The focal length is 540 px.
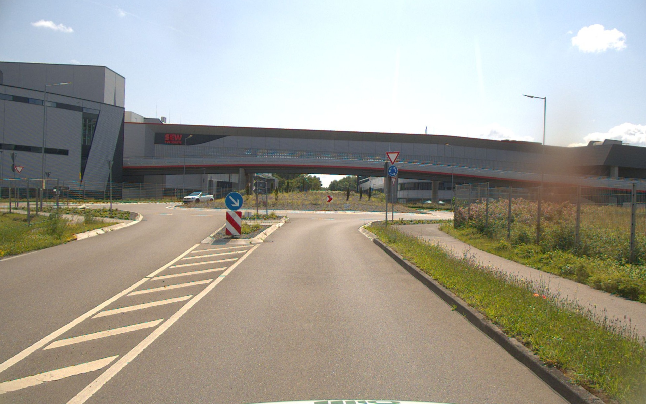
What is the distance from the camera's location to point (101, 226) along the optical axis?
2161 cm

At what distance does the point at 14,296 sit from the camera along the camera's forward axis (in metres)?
8.08

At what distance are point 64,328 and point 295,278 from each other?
4.61m

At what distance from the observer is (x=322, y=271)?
11.1 metres

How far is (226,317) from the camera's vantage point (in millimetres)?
6753

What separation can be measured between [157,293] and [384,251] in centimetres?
800

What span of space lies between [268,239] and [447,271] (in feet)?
32.3

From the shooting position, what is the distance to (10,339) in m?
5.76

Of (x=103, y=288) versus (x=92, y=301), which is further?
(x=103, y=288)

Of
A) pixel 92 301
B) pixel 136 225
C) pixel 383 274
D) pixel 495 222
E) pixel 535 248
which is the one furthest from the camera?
pixel 136 225

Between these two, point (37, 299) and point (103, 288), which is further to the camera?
point (103, 288)

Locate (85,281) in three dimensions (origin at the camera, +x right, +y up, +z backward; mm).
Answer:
(-4226, -1382, -9452)

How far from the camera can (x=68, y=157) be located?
76711mm

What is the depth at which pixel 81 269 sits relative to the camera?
11.0 meters

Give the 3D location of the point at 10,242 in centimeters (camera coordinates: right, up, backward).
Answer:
(-867, -114, -1485)

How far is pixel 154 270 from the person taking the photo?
11.1 metres

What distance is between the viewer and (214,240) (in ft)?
56.3

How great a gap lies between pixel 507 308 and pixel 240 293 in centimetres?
403

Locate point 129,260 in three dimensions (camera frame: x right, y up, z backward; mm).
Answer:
(-4591, -1359, -12514)

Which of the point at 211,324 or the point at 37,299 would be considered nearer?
the point at 211,324

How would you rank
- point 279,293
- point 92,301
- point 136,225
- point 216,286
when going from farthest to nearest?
point 136,225 > point 216,286 > point 279,293 > point 92,301

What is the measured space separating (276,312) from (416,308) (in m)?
2.01

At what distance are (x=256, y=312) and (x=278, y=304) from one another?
628mm
